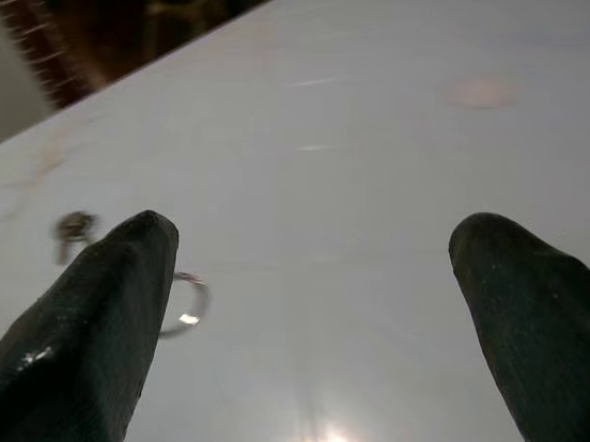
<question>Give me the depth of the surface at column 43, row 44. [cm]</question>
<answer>81.8cm</answer>
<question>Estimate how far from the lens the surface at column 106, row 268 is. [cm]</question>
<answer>6.9cm</answer>
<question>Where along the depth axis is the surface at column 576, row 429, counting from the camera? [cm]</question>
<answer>6.6cm</answer>
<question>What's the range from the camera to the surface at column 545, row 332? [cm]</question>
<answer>7.1cm</answer>
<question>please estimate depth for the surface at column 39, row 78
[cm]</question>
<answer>83.5cm</answer>
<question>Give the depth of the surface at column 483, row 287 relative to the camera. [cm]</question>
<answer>9.2cm</answer>
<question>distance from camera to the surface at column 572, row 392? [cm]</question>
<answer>6.6cm</answer>
